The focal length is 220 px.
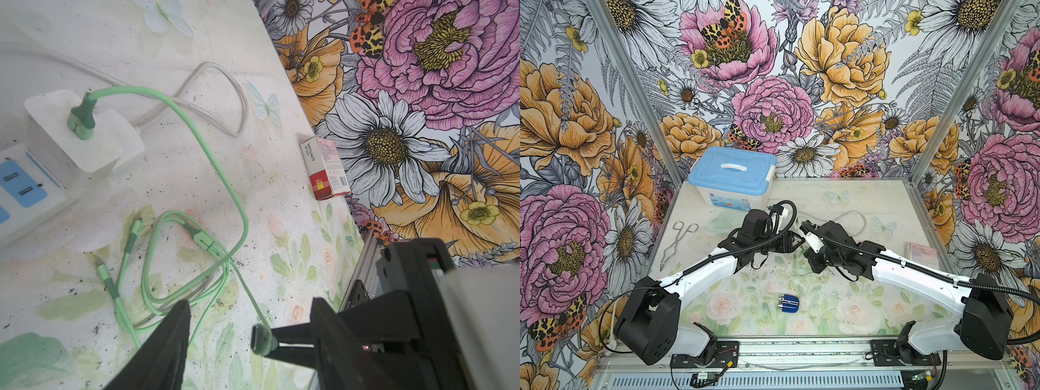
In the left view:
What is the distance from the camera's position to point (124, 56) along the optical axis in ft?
0.90

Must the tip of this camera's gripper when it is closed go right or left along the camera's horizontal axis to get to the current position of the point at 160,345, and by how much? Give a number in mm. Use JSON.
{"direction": "left", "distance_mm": 29}

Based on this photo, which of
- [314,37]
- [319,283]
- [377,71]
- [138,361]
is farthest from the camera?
[314,37]

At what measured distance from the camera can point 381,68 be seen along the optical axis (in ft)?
1.83

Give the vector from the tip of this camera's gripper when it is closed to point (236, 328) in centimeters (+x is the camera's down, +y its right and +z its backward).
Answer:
(10.9, -2.7, -18.2)

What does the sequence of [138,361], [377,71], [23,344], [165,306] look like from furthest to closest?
1. [377,71]
2. [165,306]
3. [23,344]
4. [138,361]

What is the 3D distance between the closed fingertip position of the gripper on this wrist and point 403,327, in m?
0.08

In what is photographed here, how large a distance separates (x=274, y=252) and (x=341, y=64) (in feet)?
1.75

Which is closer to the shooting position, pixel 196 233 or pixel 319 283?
pixel 196 233

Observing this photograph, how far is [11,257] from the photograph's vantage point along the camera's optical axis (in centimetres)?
16.2

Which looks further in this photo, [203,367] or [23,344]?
[203,367]

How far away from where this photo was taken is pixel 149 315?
216 mm

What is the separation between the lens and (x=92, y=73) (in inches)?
9.46

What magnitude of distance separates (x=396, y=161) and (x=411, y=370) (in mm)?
596

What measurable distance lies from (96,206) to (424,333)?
264 millimetres

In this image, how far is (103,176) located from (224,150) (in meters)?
0.20

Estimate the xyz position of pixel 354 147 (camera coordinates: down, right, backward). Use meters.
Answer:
(-0.130, 0.278, -0.650)

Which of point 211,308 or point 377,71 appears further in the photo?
point 377,71

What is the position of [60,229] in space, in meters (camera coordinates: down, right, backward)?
(0.028, -0.174, -0.185)

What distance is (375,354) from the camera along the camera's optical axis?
112 millimetres

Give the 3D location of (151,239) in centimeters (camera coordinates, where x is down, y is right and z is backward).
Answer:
(4.6, -11.8, -23.5)

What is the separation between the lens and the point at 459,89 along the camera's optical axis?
0.48 metres

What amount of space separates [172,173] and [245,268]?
6.25 inches

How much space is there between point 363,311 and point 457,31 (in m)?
0.62

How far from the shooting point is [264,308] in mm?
319

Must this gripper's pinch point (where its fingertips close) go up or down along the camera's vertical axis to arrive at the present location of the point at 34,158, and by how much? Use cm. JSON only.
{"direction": "up", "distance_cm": 7.4}

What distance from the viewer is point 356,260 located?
0.57 meters
